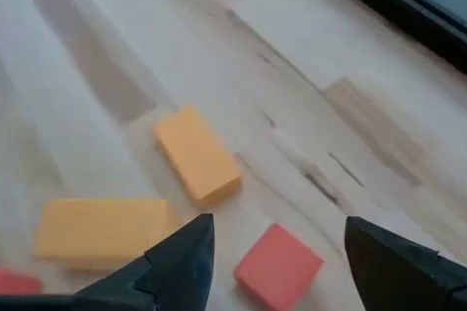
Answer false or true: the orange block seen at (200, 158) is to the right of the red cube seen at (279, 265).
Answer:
false
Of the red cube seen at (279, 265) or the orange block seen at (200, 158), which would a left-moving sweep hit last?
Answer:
the orange block
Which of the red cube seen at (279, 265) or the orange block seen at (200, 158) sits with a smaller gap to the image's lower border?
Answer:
the red cube
